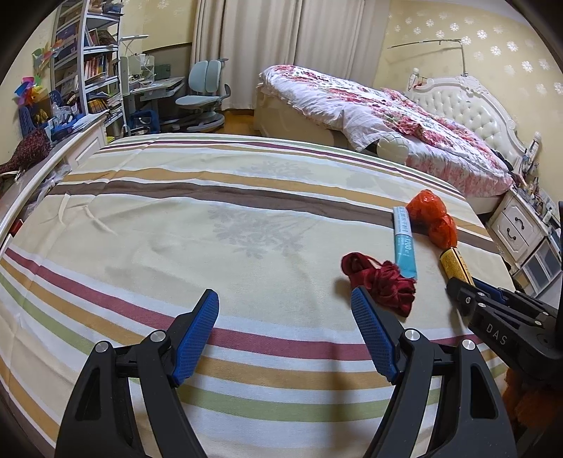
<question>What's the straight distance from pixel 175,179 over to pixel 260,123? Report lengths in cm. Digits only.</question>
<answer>192.9</answer>
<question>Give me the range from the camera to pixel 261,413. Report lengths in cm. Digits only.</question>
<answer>9.0</answer>
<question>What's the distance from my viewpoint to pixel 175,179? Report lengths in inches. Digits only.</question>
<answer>9.0</answer>
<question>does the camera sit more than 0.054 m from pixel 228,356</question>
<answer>Yep</answer>
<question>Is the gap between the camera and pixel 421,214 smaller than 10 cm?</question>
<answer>Nope</answer>
